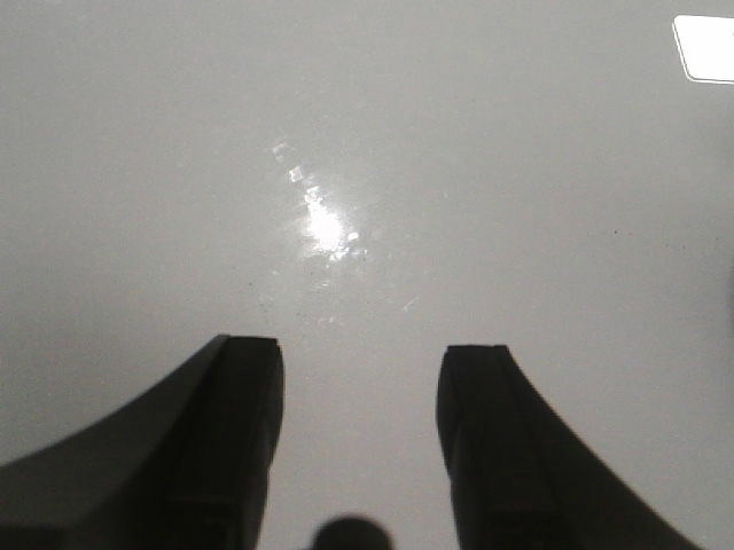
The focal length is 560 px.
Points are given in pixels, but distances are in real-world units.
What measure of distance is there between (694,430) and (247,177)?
0.307 meters

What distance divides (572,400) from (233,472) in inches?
10.82

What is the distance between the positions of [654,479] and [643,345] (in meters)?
0.074

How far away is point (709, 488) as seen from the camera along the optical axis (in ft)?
0.972

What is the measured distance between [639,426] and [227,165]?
11.70 inches

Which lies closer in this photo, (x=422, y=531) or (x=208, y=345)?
(x=208, y=345)

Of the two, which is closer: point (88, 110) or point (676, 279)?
point (676, 279)

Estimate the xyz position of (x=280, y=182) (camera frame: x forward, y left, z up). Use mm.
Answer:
(378, 59, 45)

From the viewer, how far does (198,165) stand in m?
0.382

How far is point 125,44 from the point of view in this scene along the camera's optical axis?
433 millimetres

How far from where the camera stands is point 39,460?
73 millimetres

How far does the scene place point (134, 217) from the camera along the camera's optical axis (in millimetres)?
362

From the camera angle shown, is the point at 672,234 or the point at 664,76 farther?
the point at 664,76

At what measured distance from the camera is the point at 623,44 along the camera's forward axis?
1.465 feet

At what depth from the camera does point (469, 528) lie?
0.084 m

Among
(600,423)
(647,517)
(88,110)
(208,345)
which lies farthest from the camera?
(88,110)

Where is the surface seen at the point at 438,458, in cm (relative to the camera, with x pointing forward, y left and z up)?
(29.9, -3.7, -11.1)

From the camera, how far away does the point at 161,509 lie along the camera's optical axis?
0.249 feet

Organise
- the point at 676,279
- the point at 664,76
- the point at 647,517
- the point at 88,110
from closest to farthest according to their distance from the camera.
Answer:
the point at 647,517, the point at 676,279, the point at 88,110, the point at 664,76

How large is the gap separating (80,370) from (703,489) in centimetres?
34.1

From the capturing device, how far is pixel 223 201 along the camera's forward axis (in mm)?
370

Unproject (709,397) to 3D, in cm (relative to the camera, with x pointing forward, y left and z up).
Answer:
(31.8, -19.2, -8.3)

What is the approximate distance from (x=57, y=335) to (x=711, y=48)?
509mm
